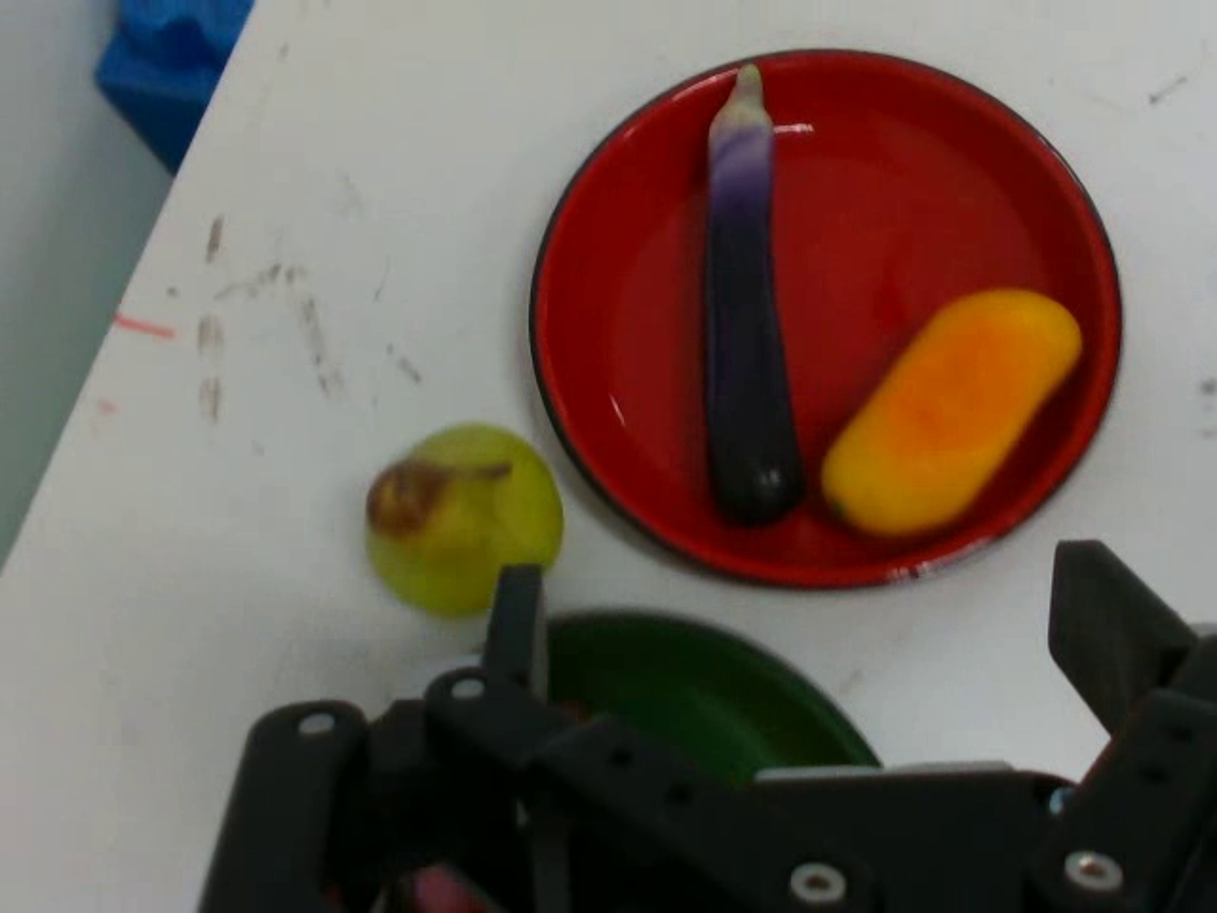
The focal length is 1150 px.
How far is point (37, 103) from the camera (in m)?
0.677
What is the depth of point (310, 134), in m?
0.579
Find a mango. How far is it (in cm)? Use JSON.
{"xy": [949, 411], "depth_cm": 43.8}
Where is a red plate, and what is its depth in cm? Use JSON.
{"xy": [915, 115], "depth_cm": 51.9}
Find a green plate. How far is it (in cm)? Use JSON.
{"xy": [704, 697], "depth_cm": 45.0}
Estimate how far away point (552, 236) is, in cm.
50.2
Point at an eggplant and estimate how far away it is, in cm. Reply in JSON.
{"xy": [746, 326], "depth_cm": 46.6}
